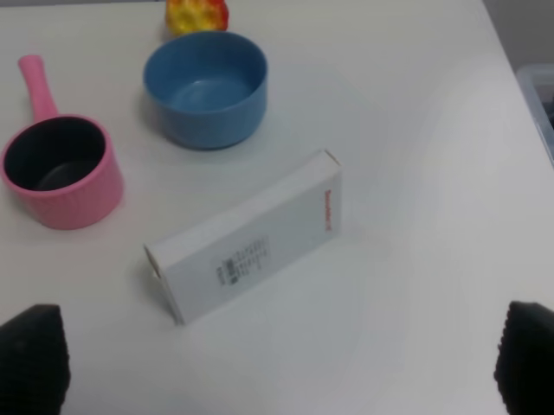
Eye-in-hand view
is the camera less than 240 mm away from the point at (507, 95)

Nope.

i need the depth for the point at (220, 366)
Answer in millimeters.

380 mm.

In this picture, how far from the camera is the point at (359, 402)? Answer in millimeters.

365 mm.

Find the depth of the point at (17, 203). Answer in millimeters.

467 mm.

